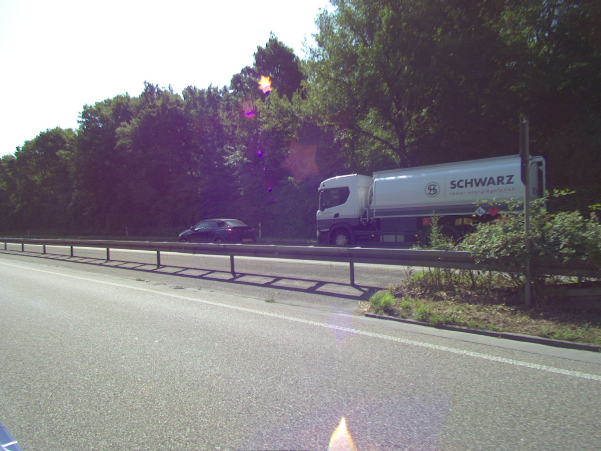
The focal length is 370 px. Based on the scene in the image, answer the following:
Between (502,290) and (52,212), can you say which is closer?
(502,290)

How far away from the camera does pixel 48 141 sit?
68315 mm

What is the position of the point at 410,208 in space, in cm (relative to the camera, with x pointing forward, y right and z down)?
(1434, 409, -62)

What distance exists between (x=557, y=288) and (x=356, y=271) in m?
4.78

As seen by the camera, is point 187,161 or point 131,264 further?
point 187,161

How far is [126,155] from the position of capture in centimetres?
4177

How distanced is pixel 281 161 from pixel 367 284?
2395 centimetres

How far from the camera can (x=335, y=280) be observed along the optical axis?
29.7 feet

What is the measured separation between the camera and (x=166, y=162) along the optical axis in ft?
138

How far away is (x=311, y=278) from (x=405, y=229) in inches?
277

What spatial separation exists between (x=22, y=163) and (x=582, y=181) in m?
83.9

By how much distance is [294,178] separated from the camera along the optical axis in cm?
3113

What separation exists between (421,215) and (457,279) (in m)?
6.92

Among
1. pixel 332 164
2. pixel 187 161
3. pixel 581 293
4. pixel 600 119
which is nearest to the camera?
pixel 581 293

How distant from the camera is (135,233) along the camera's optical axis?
43.4 metres

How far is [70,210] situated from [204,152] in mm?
30705

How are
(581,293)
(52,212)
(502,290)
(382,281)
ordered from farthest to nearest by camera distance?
(52,212)
(382,281)
(502,290)
(581,293)

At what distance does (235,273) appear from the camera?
10.9 m

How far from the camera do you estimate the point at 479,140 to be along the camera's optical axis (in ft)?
74.2

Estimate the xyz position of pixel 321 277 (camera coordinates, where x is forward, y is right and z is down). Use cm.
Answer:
(951, 52, 126)

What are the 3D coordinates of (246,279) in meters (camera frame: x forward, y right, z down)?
(9.93, -1.44, 1.40)

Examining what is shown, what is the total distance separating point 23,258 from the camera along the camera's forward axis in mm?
19663

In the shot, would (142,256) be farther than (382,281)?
Yes
